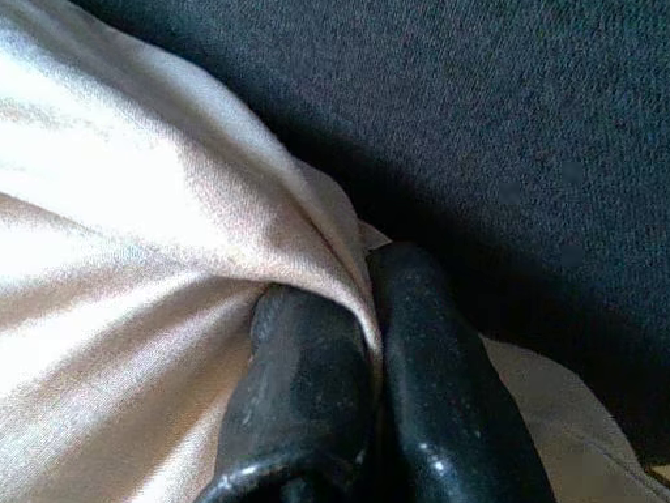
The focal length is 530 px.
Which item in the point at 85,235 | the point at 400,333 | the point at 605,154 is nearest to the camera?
the point at 400,333

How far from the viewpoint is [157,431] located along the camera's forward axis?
0.258 feet

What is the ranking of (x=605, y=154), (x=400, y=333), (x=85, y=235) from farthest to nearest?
(x=605, y=154), (x=85, y=235), (x=400, y=333)

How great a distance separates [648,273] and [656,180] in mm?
26

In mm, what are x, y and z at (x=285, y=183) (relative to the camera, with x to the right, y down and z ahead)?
(-8, -10, 79)

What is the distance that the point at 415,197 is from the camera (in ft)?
0.438

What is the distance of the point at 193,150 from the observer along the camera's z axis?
74 millimetres

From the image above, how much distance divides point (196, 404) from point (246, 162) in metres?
0.038

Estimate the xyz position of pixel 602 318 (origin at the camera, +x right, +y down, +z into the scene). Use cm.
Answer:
(6.9, 1.7, 13.7)

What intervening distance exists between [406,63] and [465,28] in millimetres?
14

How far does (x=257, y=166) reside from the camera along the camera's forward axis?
8.0cm

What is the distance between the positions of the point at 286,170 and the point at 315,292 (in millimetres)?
23

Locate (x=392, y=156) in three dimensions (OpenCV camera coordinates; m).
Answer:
(0.014, -0.023, 0.129)

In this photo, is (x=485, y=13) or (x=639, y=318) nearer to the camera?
(x=485, y=13)

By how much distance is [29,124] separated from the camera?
83 mm

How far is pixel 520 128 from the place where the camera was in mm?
113

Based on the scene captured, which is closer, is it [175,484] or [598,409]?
[175,484]

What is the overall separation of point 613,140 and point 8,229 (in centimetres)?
11.4

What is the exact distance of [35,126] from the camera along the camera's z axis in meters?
0.082

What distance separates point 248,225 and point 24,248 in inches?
1.70

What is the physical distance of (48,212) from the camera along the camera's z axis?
0.282 ft

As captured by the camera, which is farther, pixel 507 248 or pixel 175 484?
pixel 507 248

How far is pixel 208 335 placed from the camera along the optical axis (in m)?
0.081
